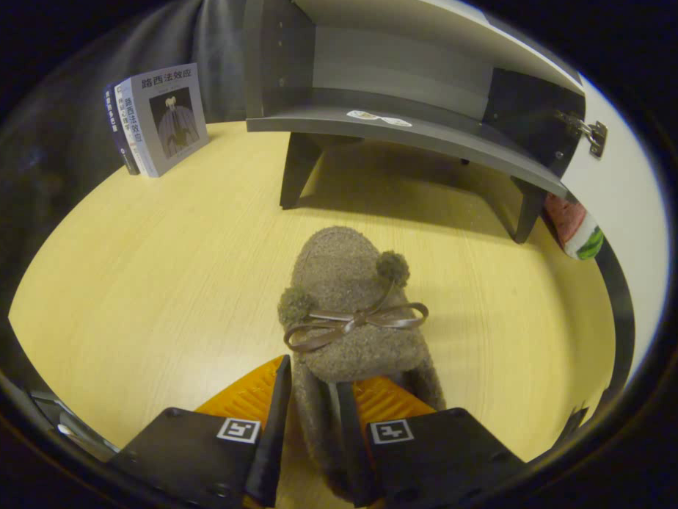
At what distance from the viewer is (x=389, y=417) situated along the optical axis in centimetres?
7.3

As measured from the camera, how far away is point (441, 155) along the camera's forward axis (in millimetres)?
426

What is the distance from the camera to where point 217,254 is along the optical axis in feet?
0.725

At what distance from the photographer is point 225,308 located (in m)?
0.186

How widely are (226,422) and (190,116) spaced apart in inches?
21.21

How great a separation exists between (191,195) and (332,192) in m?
0.200

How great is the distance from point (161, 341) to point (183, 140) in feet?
1.388

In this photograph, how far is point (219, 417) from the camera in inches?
2.40

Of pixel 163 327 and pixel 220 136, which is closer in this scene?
pixel 163 327

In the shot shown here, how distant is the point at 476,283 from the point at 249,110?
28.7cm

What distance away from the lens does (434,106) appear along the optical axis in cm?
35.1

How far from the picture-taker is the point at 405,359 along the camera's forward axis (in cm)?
10.3

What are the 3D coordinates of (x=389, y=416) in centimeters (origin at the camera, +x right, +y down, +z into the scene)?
(2.2, 7.4, 7.5)

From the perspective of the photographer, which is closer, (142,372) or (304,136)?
(142,372)

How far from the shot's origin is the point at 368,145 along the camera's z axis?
0.407 m

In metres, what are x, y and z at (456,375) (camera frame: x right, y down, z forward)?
(0.101, 0.114, 0.161)

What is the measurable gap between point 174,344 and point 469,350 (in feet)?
0.853

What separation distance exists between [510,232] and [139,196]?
0.593 meters

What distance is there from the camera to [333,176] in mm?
322

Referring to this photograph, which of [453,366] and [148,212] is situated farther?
[148,212]

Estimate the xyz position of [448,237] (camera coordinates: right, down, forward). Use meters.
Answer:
(0.132, -0.024, 0.268)

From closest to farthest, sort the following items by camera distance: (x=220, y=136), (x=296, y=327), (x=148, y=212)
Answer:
1. (x=296, y=327)
2. (x=148, y=212)
3. (x=220, y=136)

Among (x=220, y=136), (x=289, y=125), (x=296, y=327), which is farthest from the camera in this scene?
(x=220, y=136)
